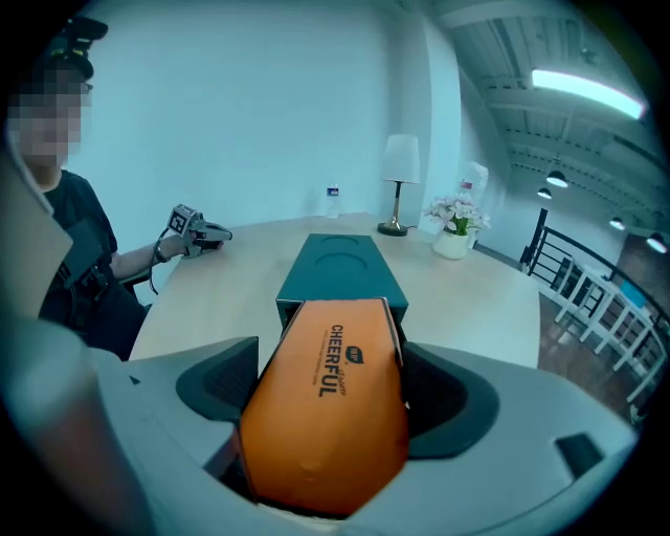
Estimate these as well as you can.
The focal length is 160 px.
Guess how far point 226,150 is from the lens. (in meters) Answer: Roughly 0.536 meters from the viewpoint.
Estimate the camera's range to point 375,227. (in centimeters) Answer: The camera is 69.3 centimeters from point 375,227.
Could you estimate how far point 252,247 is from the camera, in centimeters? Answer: 47.0 centimeters from the camera.
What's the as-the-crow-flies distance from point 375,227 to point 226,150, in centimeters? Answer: Best guess: 77.4 centimeters.
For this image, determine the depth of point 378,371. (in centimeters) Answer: 6.7 centimeters or so.
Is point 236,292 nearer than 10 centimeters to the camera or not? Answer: no
